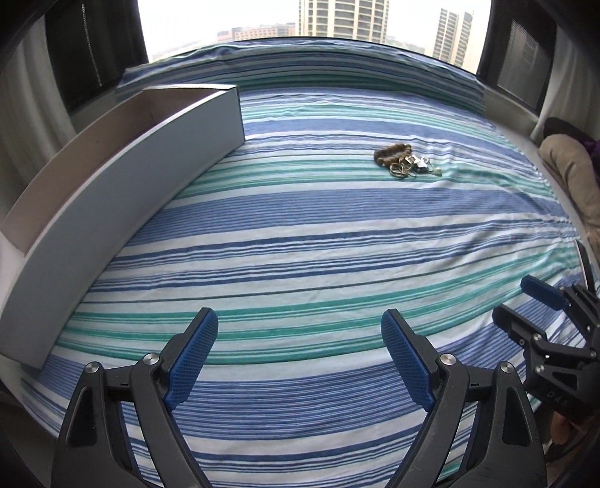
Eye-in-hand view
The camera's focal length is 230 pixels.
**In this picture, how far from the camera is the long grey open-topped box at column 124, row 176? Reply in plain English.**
Estimated at 7.4 inches.

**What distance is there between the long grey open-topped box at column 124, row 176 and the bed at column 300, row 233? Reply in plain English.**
Roughly 8.1 inches.

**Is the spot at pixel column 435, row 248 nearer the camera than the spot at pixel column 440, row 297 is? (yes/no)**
no

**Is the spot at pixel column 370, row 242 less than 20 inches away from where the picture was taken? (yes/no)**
yes

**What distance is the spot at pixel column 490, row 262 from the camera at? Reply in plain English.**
I'd estimate 8.5 inches.

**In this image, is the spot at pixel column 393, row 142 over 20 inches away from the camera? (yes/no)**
no

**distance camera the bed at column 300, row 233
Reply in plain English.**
That's 9.4 inches.

